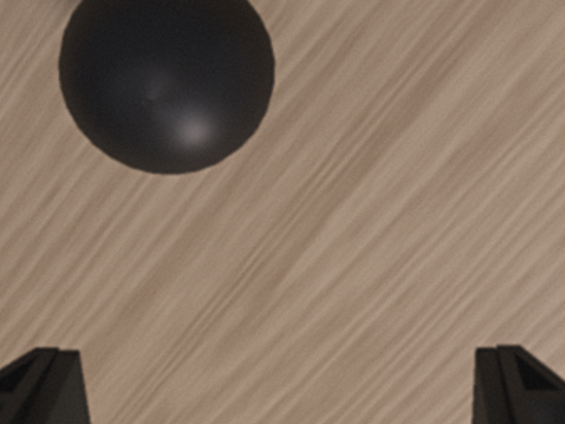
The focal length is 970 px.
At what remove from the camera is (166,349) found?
23.5 centimetres

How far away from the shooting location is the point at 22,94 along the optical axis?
211mm

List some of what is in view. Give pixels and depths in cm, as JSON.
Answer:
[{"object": "ball", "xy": [166, 67], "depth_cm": 16.5}]

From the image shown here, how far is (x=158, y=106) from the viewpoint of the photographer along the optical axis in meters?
0.167

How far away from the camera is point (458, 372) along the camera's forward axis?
232 mm

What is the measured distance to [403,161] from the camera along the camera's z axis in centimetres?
21.0

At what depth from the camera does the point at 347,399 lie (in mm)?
238

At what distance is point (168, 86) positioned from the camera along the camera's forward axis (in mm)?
166

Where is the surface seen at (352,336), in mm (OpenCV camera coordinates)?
(17, 29, 230)

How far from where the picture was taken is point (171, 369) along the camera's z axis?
0.238 meters

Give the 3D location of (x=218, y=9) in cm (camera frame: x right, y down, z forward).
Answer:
(-1.1, -3.5, 17.0)

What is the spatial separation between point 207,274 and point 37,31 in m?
0.065
